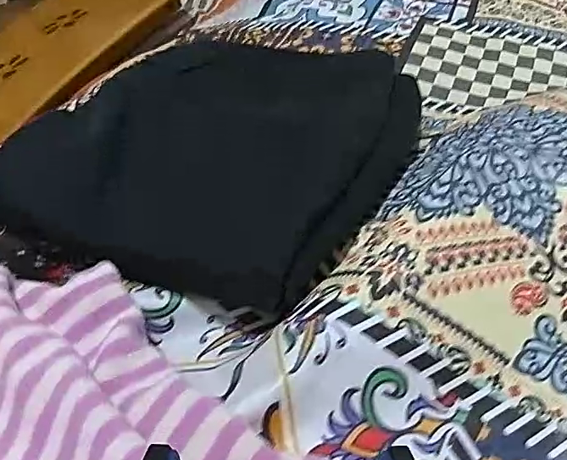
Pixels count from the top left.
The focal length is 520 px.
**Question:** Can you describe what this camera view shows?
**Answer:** A folded black cloth item lies on a colorful, busily patterned fabric. A pink and purple striped cloth is in the lower left, and part of a yellowish-brown object with dark markings shows in the upper left. Two small dark tips, probably the gripper's, poke in at the bottom edge.

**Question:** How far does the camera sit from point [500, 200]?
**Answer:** 22.3 centimetres

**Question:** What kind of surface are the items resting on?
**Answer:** A colorful patterned fabric

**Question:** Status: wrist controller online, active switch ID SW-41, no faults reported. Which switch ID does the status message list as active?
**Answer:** The active switch ID is SW-41.

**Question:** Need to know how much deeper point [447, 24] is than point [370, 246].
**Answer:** 21.7 centimetres

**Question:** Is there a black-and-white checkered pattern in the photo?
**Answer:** Yes, at the upper right.

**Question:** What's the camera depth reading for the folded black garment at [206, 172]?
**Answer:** 26.6 centimetres

